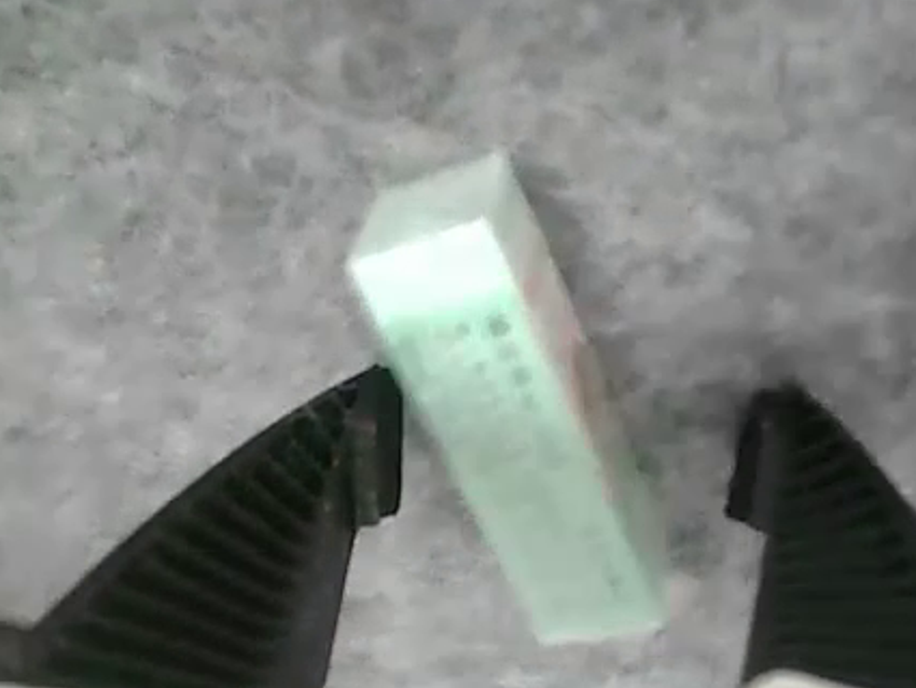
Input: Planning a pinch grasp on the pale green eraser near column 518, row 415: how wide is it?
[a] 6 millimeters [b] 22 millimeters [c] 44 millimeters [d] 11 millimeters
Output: [b] 22 millimeters
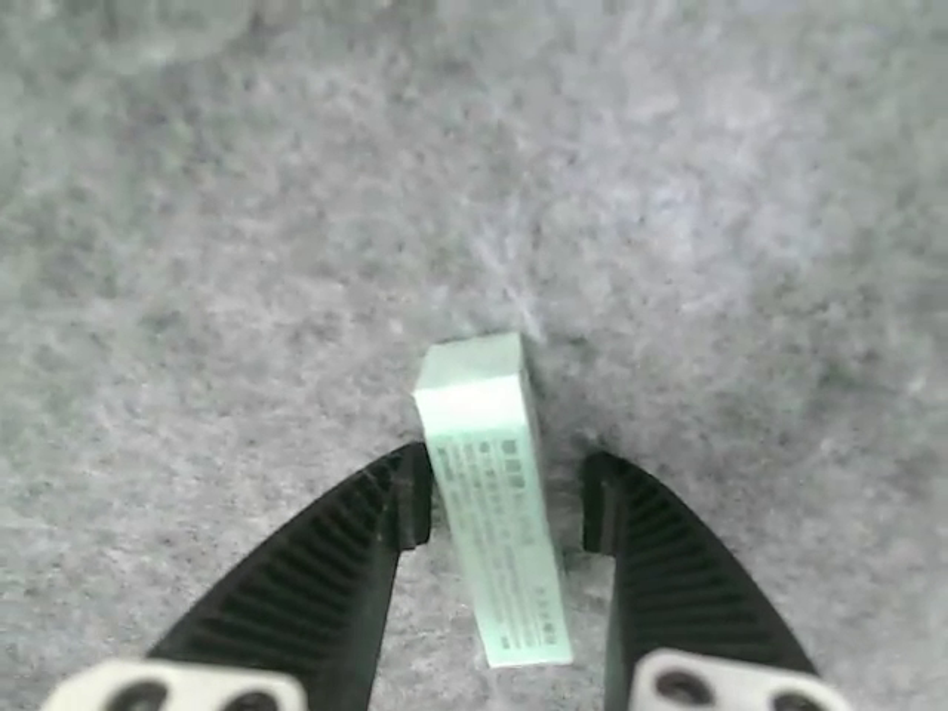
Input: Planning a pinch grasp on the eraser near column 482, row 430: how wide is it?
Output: 18 millimeters
